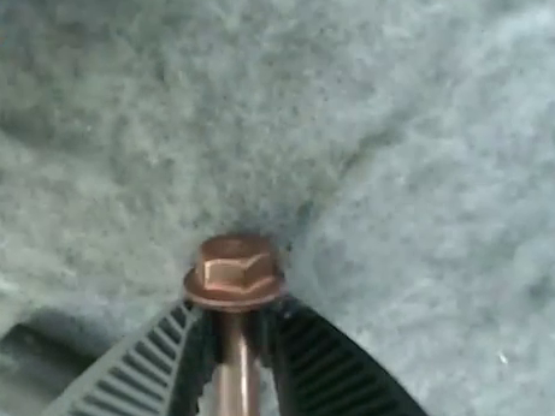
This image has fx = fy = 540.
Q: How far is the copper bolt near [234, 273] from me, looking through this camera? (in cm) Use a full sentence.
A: Seen from the camera, the copper bolt near [234, 273] lies at a depth of 11 centimeters.
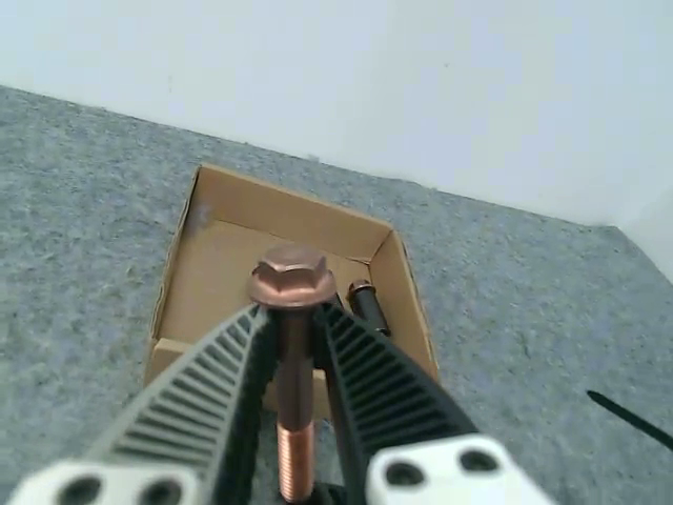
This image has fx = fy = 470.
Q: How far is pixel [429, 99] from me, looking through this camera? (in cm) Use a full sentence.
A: Seen from the camera, pixel [429, 99] lies at a depth of 49 centimeters.
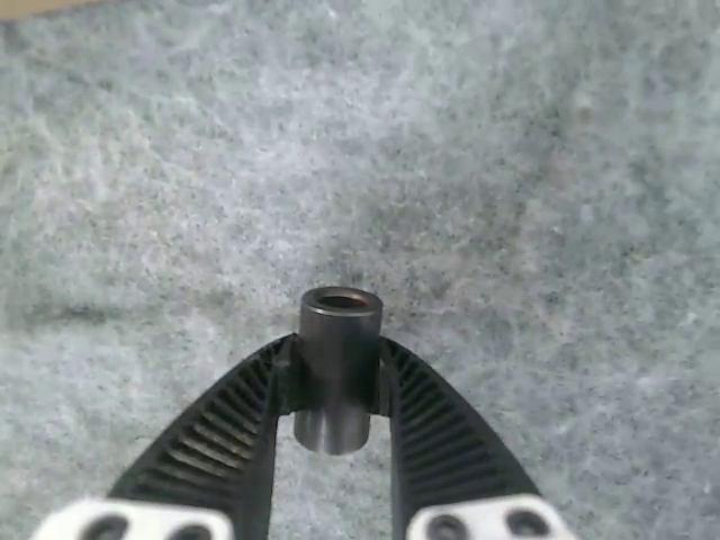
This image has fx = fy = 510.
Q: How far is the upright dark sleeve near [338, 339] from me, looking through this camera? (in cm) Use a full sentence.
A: Seen from the camera, the upright dark sleeve near [338, 339] lies at a depth of 11 centimeters.
